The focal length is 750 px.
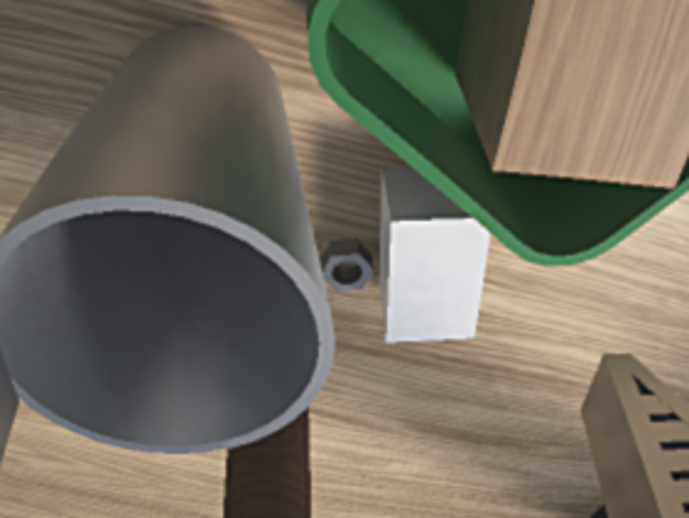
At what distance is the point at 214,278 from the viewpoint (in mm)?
199

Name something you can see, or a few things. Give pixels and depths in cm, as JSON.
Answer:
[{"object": "block", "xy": [427, 261], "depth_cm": 22.7}, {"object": "cylinder", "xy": [270, 494], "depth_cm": 21.6}, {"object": "cup", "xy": [165, 286], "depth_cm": 19.7}, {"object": "cube", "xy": [587, 50], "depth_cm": 15.5}, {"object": "nut", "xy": [346, 273], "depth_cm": 26.2}]

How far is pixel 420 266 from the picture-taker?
0.749 ft

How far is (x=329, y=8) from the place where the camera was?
159mm

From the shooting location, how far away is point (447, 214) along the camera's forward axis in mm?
219

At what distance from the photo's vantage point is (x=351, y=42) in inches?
8.06

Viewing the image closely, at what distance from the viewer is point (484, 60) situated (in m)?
0.184

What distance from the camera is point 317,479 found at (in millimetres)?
352

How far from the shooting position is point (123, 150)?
13.4 centimetres
